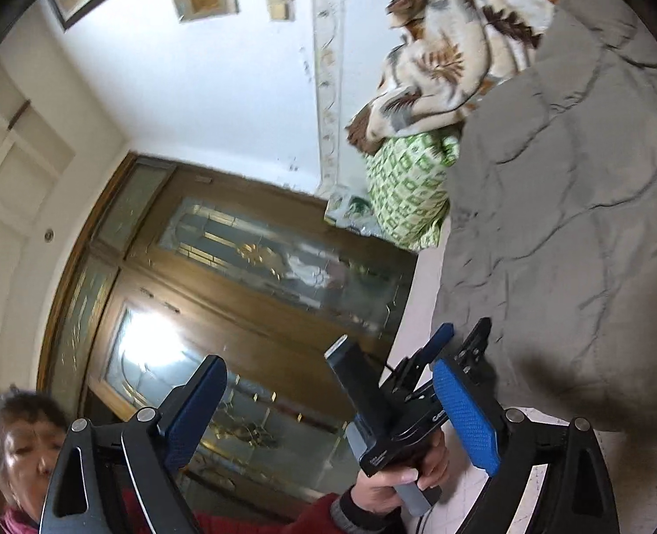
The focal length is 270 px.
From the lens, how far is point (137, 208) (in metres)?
1.44

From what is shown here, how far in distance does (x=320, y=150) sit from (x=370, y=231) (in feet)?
1.48

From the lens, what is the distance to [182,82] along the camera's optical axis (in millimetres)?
965

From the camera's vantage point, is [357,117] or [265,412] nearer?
[357,117]

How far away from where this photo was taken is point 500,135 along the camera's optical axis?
0.19 m

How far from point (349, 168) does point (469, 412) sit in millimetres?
1281

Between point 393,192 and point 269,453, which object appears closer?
point 393,192

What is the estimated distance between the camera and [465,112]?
0.40m

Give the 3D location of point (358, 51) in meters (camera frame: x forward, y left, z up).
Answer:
(0.648, -0.090, 0.675)

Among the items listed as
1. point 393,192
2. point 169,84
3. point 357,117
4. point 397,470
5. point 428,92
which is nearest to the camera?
point 397,470

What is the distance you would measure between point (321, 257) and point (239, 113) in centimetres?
84.5

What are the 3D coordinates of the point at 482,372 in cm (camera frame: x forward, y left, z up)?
(19.2, -13.1, -8.8)

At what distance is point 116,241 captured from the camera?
135.7 centimetres

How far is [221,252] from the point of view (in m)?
1.36

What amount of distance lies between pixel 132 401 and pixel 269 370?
2.833 ft

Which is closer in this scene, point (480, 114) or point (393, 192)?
point (480, 114)

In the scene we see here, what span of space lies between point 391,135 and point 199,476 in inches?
65.04

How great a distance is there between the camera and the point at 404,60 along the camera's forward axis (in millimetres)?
485

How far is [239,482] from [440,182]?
4.893 ft

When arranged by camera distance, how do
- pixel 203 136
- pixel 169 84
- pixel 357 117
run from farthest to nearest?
pixel 203 136 → pixel 169 84 → pixel 357 117

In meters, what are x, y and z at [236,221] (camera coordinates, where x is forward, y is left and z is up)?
(1.420, 0.503, 0.254)

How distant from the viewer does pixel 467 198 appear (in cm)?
29.5

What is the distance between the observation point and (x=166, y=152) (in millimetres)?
1546
